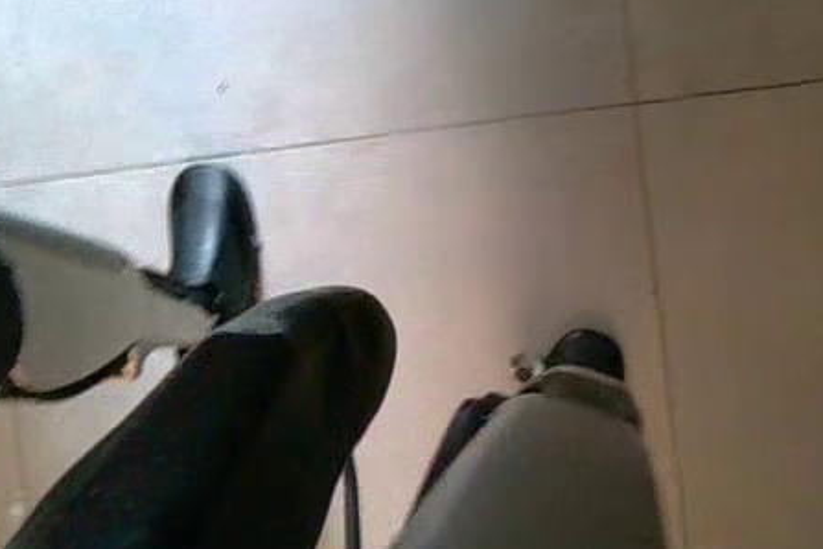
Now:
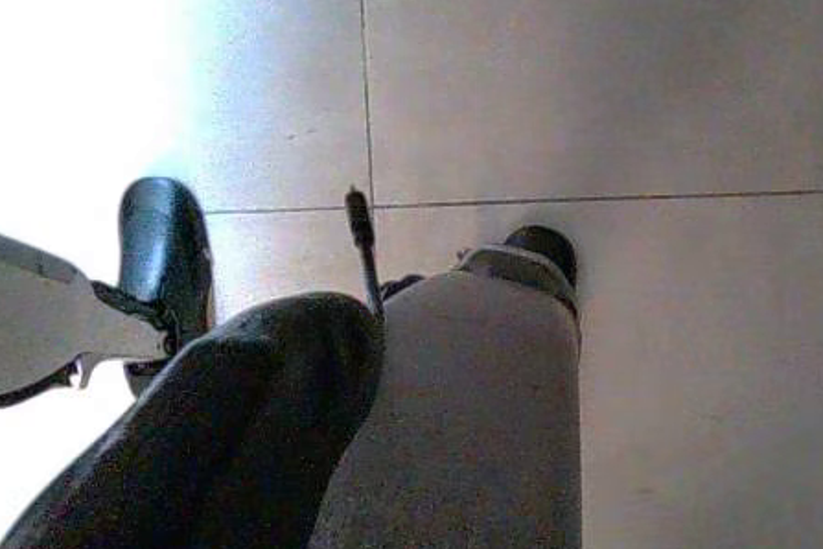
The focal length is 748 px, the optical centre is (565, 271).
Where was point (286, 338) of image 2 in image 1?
on the gripper
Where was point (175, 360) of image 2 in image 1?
on the gripper
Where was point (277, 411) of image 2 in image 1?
on the gripper
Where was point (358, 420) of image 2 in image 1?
on the gripper
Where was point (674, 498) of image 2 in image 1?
out of view
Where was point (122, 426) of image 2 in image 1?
on the gripper
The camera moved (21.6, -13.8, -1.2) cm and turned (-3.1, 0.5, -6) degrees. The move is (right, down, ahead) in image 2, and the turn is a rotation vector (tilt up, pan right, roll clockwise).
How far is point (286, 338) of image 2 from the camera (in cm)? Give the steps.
Match in image 1: it moves with the camera, so can't triangulate
Depth ≈ 8.2 cm
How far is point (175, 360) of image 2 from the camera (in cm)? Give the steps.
Match in image 1: it moves with the camera, so can't triangulate
Depth ≈ 7.6 cm
